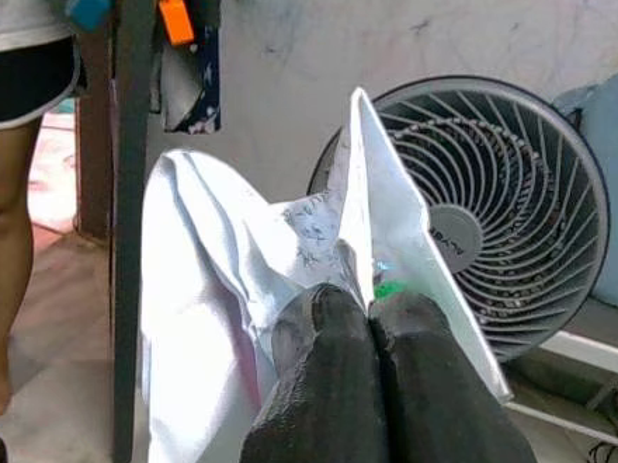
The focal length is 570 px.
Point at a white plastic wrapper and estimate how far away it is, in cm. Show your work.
Position in the image: (228, 256)
Edges: (141, 325), (433, 244)
Span in the image = sqrt((433 - 141)**2 + (325 - 244)**2) = 303 px
True span ~ 6.4 cm
Distance from the camera = focal length * true span / span in the image = 570 * 6.4 / 303 = 12.0 cm
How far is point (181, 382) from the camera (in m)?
0.116
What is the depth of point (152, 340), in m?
0.116
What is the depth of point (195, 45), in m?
0.862
